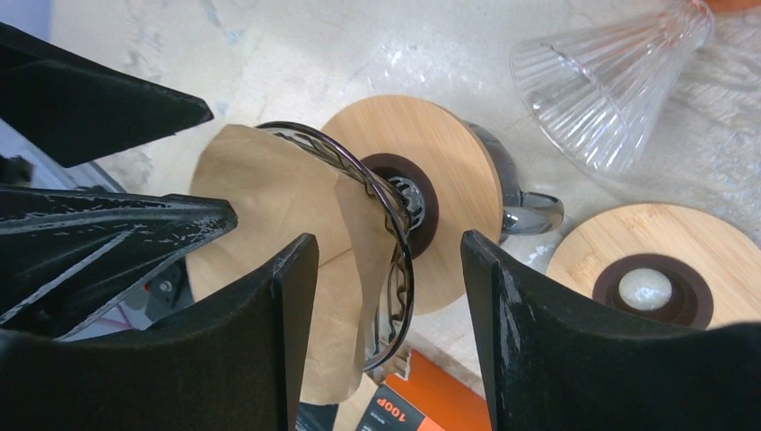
Looking at the image, is the ribbed cone situated on the gripper's left or right? Reply in plain English.

For alignment with the ribbed cone, the direction of travel is right.

How much reach is still needed along the approach axis to get level with the ribbed cone? Reply in plain English.

The ribbed cone lies ahead of the gripper tips, along the gripper axis, by 6.0 inches.

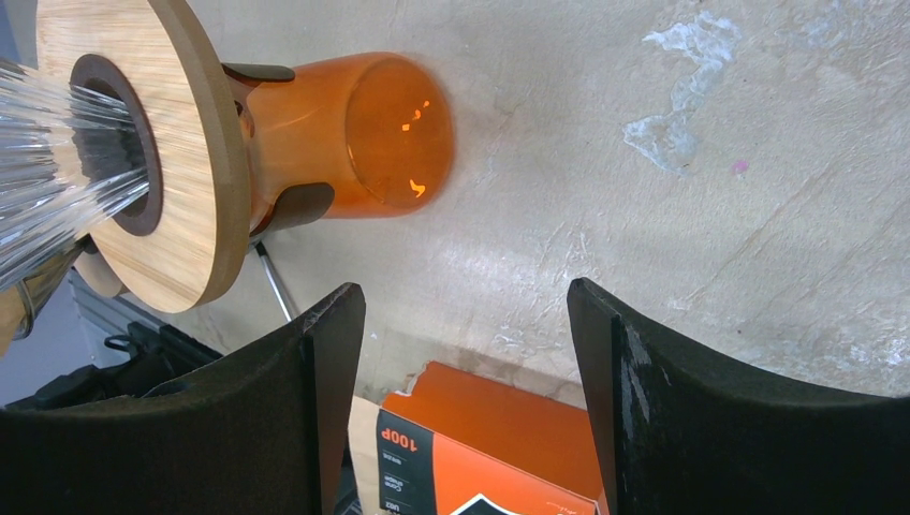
Looking at the image, is the round wooden collar at [175, 265] situated on the gripper's left or right? Reply in plain English.

For alignment with the round wooden collar at [175, 265], the direction of travel is left.

How much reach is still needed along the approach axis to get level with the round wooden collar at [175, 265]? Reply in plain English.

The round wooden collar at [175, 265] lies ahead of the gripper tips, along the gripper axis, by 1.0 inches.

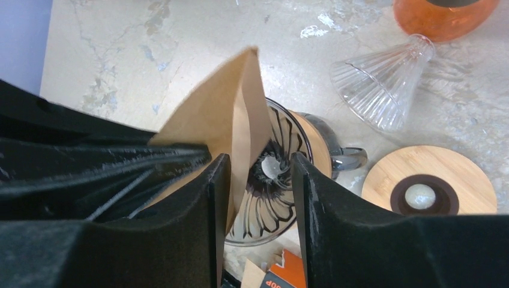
Looking at the image, is the orange carafe situated on the gripper's left or right? Reply in plain English.

For alignment with the orange carafe, the direction of travel is right.

How much reach is still needed along the approach axis to get level with the orange carafe? Reply in plain English.

The orange carafe lies ahead of the gripper tips, along the gripper axis, by 6.0 inches.

